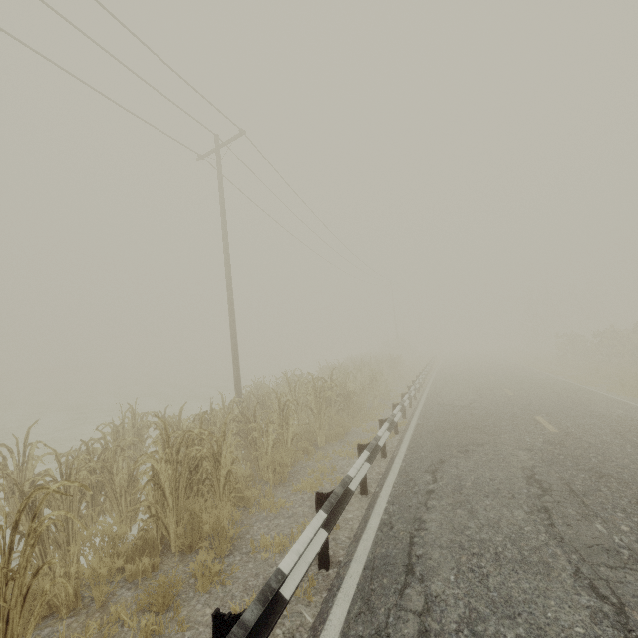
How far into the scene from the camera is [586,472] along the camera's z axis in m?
5.75

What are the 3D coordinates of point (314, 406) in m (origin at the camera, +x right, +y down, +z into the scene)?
(-0.13, 2.50, 9.14)

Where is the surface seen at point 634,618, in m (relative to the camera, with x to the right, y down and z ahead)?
(2.77, 2.63, 2.80)

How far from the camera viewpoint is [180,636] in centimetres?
317

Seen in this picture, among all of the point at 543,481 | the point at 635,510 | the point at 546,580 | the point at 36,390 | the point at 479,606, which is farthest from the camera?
the point at 36,390

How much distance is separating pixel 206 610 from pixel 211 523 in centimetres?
96

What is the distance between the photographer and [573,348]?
28.2 meters

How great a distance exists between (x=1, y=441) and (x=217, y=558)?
1588cm

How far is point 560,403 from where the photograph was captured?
38.0ft

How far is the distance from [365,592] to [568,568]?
87.0 inches

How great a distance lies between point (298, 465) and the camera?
762cm

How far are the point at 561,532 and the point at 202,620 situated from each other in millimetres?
4385

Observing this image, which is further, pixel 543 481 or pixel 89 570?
pixel 543 481

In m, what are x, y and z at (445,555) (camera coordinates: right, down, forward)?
(1.51, 2.84, 3.82)

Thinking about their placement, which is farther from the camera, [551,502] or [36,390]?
[36,390]

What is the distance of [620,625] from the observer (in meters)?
2.74

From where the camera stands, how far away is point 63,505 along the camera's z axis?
4949mm

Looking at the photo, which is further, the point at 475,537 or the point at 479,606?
the point at 475,537

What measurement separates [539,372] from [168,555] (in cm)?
2486

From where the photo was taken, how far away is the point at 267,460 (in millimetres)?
6555

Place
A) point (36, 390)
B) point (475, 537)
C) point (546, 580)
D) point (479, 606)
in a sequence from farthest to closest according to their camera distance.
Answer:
point (36, 390)
point (475, 537)
point (546, 580)
point (479, 606)
